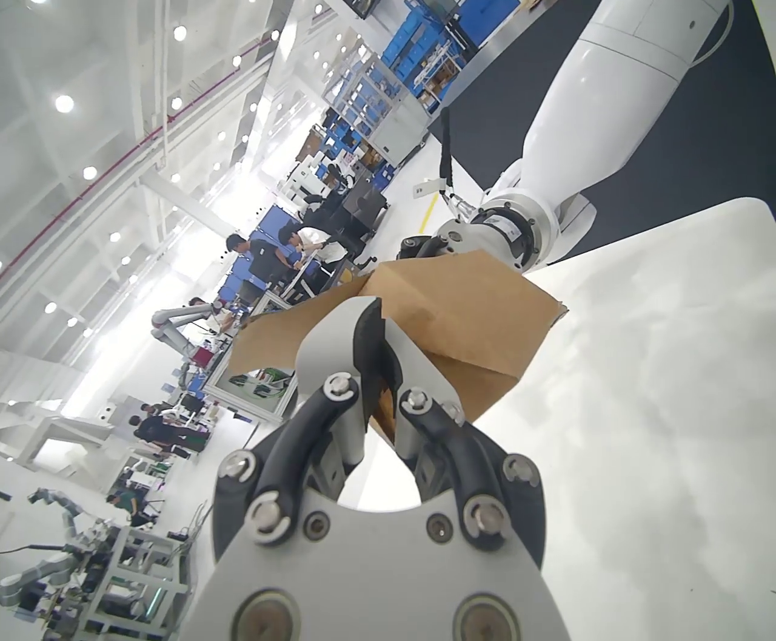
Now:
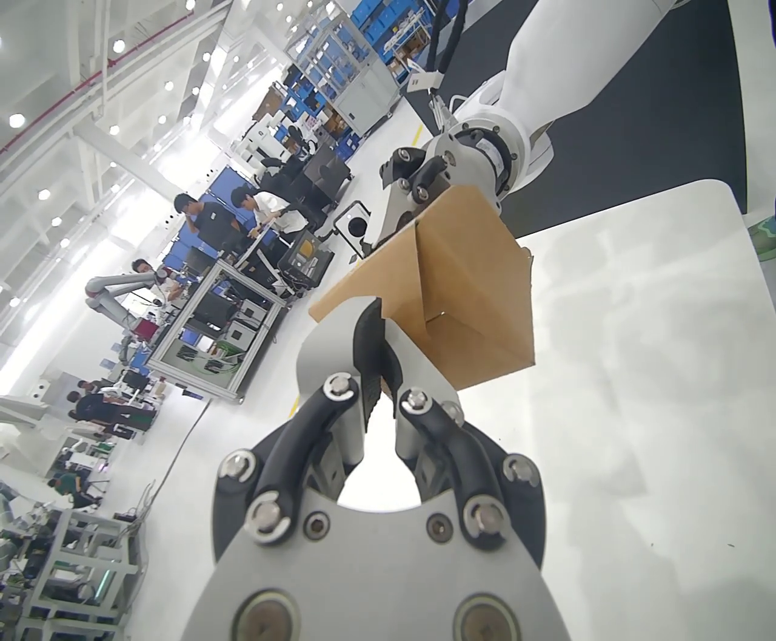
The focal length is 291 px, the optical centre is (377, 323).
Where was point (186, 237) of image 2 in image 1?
[238, 271]
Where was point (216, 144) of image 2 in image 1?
[264, 185]
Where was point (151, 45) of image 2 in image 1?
[205, 100]
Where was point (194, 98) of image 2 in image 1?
[244, 145]
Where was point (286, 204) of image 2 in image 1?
[327, 236]
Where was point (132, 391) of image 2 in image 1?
[189, 413]
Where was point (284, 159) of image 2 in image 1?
[324, 195]
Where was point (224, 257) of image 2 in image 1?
[272, 288]
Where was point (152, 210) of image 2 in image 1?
[207, 247]
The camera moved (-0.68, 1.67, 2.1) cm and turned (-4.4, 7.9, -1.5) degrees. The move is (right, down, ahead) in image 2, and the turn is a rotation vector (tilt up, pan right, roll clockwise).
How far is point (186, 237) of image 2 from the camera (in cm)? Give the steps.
Same point in image 1: (238, 271)
Lens distortion: small
With the camera's turn undone = (238, 271) rotated by (4.4, -7.9, 1.5) degrees = (184, 238)
Parallax in x = 184 − 186 = -2 px, too small to triangulate
Estimated depth ≈ 398.4 cm
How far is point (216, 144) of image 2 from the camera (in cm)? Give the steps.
Same point in image 1: (264, 185)
Lens distortion: small
With the camera's turn undone = (264, 185) rotated by (4.4, -7.9, 1.5) degrees = (213, 142)
Parallax in x = 213 − 216 = -3 px, too small to triangulate
Estimated depth ≈ 566.9 cm
